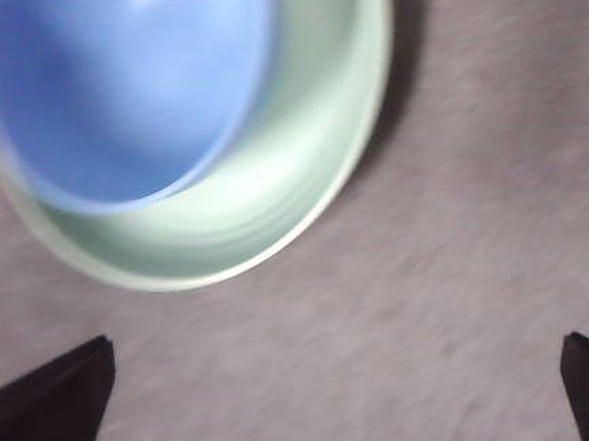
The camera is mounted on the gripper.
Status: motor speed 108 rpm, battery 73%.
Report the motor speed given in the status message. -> 108 rpm
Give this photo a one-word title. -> Dishes
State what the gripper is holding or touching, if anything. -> Nothing visible
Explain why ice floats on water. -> Ice floats because it is less dense than liquid water.
Please identify which of the spot at (x=427, y=2) and the spot at (x=134, y=306) is nearest the camera. -> Closer: the spot at (x=427, y=2)
What is the true 3D distance from the green plate at (x=326, y=114) to the blue bowl at (x=117, y=41)? -> It's about 11.6 centimeters.
In terms of distance from the camera, does the green plate at (x=326, y=114) exceed the blue bowl at (x=117, y=41)? Answer yes or no. -> No.
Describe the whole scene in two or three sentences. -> A blue bowl sits inside a larger pale green dish at the upper left, on a plain greyish-brown surface. Two dark gripper fingers show at the lower left and right edges. The image is somewhat blurry.
